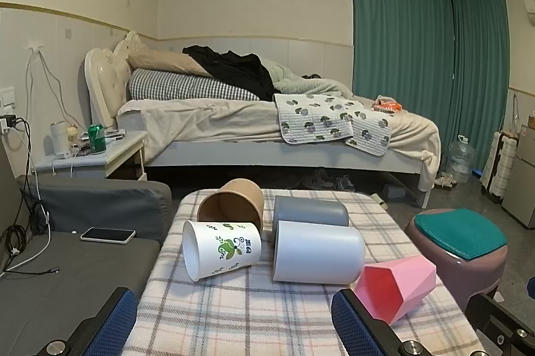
Between the brown paper cup seen at (239, 200) and the white cup seen at (215, 246), the one lying at greater depth is the brown paper cup.
The white cup seen at (215, 246) has a width of 2 inches.
The estimated length of the white cup seen at (215, 246) is 4 inches.
The phone seen at (95, 234) and the white cup seen at (215, 246) sit about 24 inches from each other.
